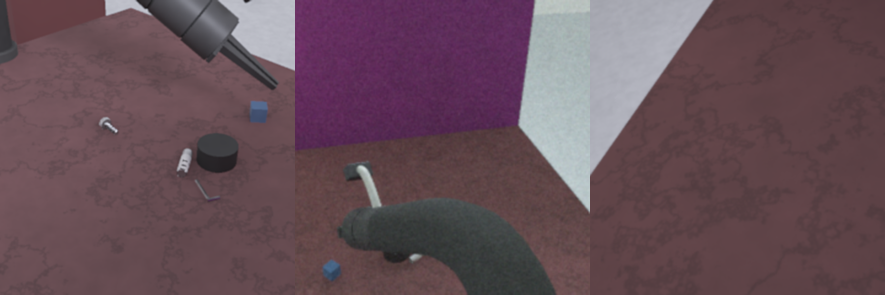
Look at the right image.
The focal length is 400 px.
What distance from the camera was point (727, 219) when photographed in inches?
10.88

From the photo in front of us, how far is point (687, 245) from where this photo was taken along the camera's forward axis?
27.1 cm

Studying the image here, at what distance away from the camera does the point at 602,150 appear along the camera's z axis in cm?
171.9

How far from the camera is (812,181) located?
0.913ft

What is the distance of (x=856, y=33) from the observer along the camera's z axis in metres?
0.38
